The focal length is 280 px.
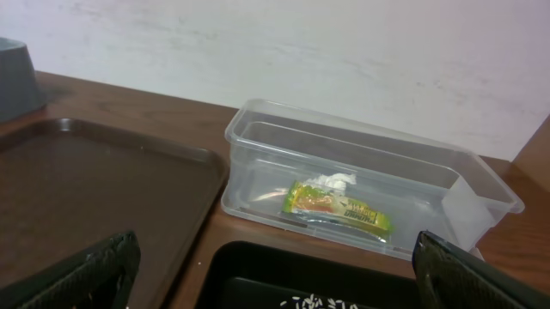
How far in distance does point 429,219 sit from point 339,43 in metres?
0.37

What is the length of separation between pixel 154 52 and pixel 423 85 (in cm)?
55.3

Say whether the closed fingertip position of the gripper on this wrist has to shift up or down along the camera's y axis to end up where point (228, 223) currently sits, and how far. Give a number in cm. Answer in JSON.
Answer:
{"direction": "down", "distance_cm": 4.7}

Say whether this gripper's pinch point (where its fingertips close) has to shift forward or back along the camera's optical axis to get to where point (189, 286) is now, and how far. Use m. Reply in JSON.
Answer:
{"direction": "forward", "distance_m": 0.157}

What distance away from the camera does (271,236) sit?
0.32 m

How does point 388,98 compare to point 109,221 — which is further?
point 388,98

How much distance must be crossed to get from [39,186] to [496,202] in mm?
494

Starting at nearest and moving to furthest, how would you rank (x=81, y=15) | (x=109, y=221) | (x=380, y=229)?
(x=109, y=221) → (x=380, y=229) → (x=81, y=15)

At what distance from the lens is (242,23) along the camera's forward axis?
1.746ft

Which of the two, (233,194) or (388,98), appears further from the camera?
(388,98)

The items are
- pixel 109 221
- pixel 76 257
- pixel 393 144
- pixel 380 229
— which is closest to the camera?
pixel 76 257

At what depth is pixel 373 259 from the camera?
0.32 m

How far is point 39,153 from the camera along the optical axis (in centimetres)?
36.4

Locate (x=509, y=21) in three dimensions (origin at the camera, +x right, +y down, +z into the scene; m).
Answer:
(0.420, -0.235, 0.491)

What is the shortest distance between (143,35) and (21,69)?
212mm

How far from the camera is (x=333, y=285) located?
26.0 centimetres

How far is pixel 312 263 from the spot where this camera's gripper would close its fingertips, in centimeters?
17.5

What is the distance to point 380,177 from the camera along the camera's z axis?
11.15 inches

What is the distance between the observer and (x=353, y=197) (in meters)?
0.30

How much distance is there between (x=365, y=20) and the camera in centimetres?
51.1

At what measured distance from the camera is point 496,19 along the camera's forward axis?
0.49m

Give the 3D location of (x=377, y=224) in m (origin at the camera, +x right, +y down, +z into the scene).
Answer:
(0.120, 0.081, 0.316)

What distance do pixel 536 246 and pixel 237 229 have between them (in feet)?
1.36

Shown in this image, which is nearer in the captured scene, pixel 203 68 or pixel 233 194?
pixel 233 194

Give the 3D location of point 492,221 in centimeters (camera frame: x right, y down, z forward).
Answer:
(22.6, 7.0, 28.4)

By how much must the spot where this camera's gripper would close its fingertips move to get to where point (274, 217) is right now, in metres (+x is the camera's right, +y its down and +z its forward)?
(0.003, 0.042, 0.239)
